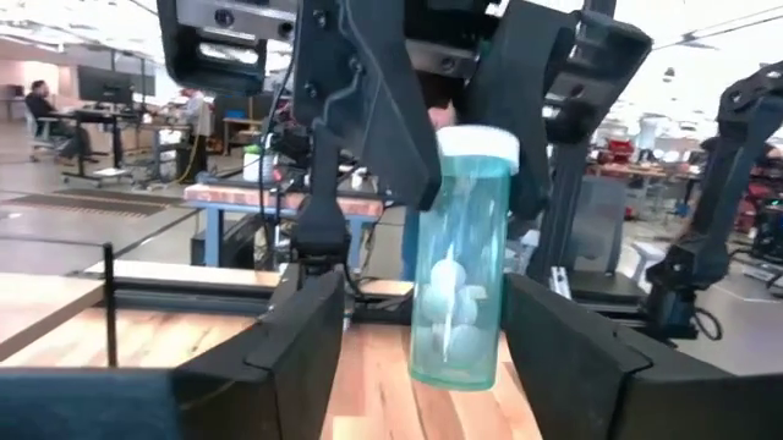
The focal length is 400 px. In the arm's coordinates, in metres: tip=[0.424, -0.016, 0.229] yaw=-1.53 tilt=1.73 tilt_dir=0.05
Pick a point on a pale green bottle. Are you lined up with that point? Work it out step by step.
Pale green bottle: at (459, 275)
Spot straight below the gripper: (430, 292)
Offset right in the picture ≈ 0.005 m
Offset up in the picture ≈ -0.009 m (measured in the arm's xy plane; from this camera angle, the point appears above the landing spot)
Picture right, in the arm's axes = (cos(yaw), sin(yaw)) = (cos(-1.53), sin(-1.53)) = (0.041, -0.999)
Picture up, in the arm's axes = (-sin(yaw), cos(yaw)) = (0.999, 0.041)
Move = offset right * picture right + offset up * picture up = 0.005 * (0.041, -0.999) + (-0.009) * (0.999, 0.041) = (-0.009, -0.005) m
Goal = tip + move = (0.424, -0.016) + (-0.009, -0.005) = (0.415, -0.021) m
Distance to move = sqrt((-0.009)^2 + (-0.005)^2) = 0.010 m
Lined up (within 0.02 m)? 0.010 < 0.02, so yes
